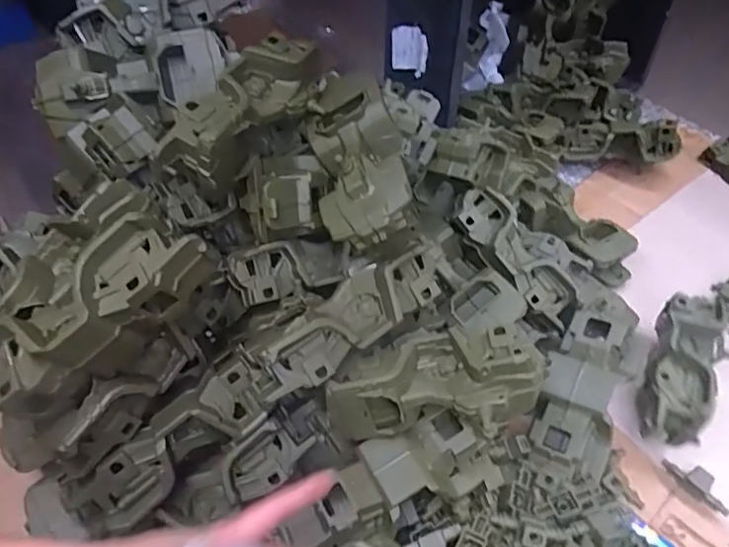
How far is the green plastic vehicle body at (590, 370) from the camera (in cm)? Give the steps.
Edge pixels: (610, 290), (564, 466)
True span ≈ 17.9 cm
Apparent span = √((610 - 564)² + (466 - 290)²) = 182 px
Focal length ≈ 560 px
Depth = focal length · true span / apparent span = 560 · 17.9 / 182 = 55.1 cm
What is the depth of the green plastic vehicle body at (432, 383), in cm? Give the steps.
Edge pixels: (324, 390), (543, 382)
True span ≈ 18.3 cm
Apparent span = √((543 - 324)² + (390 - 382)²) = 219 px
Depth = focal length · true span / apparent span = 560 · 18.3 / 219 = 46.8 cm
